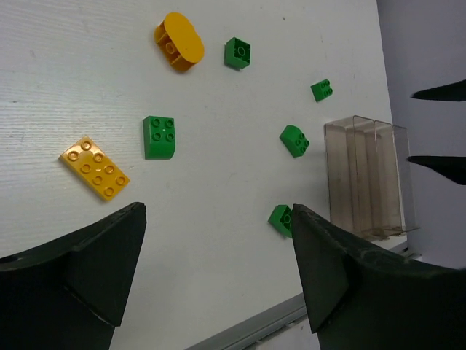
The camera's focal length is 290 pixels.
Exercise: find the lateral displacement from the fingertips to the green lego at <159, 127>. Report lengths in m. Answer in JSON. Count right as positive. Answer: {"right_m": -0.075}
Is the rounded yellow lego at <177, 38> located on the left relative to the gripper in this image? Answer in JSON. Answer: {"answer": true}
Is the green brick at <237, 49> less than 0.4 m from where the fingers end? Answer in JSON. Answer: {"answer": true}
Is the yellow brick at <83, 157> inside 0.5 m of the manipulator's finger tips? Answer in JSON. Answer: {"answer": true}
How far ahead of your fingertips is the green lego at <159, 127>, counting only the way the gripper faces in m? Answer in JSON. Answer: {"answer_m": 0.170}
